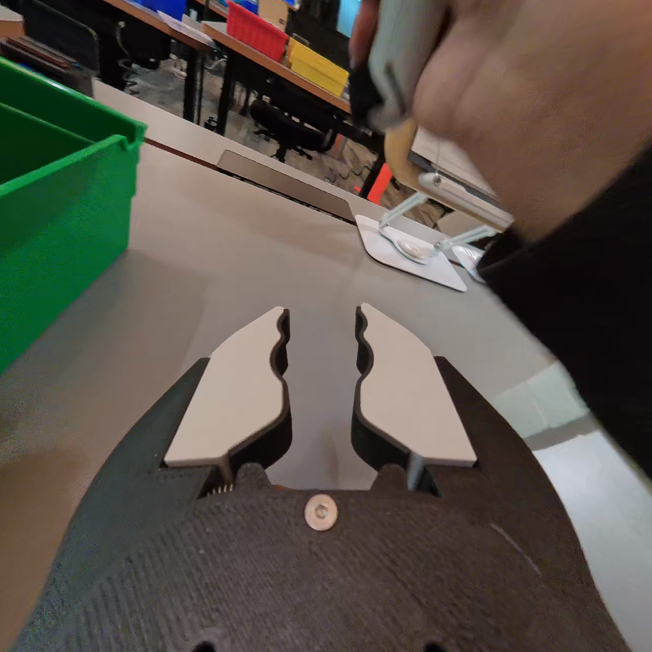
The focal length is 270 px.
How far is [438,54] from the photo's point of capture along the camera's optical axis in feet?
0.349

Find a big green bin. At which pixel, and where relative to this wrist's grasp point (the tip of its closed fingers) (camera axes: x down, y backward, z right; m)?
[67, 197], offset (-0.057, 0.003, -0.132)

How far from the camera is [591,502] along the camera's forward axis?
276mm

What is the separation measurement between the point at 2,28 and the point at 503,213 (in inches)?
28.66

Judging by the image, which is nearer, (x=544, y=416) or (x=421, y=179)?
(x=544, y=416)

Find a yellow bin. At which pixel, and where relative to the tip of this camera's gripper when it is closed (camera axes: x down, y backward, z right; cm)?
[317,67], offset (-126.4, -120.1, -3.9)

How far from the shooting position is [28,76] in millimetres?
174

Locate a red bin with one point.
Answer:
(255,35)

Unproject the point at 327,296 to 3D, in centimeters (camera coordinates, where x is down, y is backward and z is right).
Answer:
(-3.6, -32.8, 0.2)

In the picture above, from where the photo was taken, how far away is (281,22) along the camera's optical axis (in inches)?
118.85

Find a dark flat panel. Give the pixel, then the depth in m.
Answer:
[286,183], 0.516 m

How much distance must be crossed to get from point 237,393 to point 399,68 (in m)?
0.153

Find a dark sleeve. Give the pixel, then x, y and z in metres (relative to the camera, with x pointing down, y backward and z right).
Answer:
(578, 282), at (-0.012, -0.074, 0.068)

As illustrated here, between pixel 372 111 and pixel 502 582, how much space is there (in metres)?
0.185

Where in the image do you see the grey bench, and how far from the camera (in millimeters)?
(218, 254), 296 millimeters

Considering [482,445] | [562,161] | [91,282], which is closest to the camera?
[482,445]

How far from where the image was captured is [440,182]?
1.152 feet

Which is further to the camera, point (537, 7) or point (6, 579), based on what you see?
point (6, 579)

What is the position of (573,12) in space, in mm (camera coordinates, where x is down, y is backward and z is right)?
(-89, -77, 70)

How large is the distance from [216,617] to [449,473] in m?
0.048

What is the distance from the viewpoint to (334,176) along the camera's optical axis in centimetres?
325.5

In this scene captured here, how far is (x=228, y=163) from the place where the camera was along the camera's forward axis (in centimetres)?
46.7

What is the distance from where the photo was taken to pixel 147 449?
0.211 ft
